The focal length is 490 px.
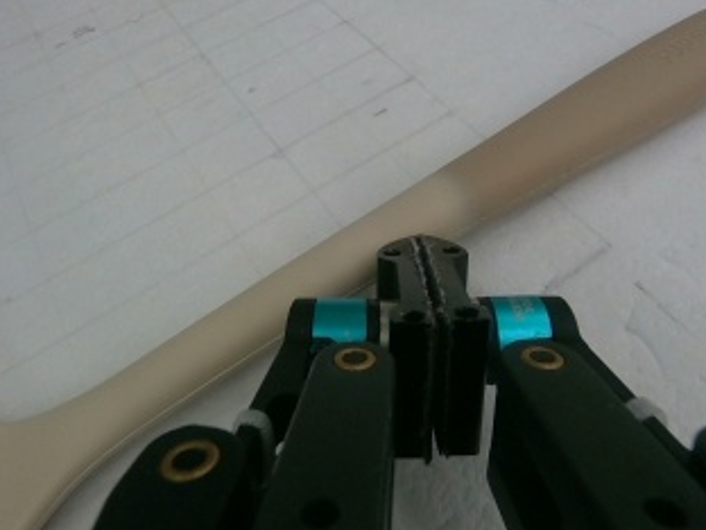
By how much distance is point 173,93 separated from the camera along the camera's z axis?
0.525ft

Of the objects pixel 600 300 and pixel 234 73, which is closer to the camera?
pixel 600 300

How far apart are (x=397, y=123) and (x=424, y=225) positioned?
0.055 m

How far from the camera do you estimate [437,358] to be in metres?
0.072

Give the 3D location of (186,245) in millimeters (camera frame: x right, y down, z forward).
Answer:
(-43, -5, 128)

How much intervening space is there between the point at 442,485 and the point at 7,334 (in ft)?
0.353

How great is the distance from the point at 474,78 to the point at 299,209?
67mm

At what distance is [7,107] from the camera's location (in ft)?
0.551

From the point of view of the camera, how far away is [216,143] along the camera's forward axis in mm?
145

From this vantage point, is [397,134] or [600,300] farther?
[397,134]

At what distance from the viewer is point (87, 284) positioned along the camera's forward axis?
125 mm

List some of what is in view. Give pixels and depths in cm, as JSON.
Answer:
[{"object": "handle", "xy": [521, 171], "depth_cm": 9.9}]

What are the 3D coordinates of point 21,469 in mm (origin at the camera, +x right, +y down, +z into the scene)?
(-57, 35, 85)

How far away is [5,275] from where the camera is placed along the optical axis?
0.131 m

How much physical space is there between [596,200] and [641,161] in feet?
0.059

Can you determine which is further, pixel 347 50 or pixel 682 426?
pixel 347 50

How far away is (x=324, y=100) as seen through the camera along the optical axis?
14.9 cm

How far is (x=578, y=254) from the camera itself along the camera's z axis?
0.111 m
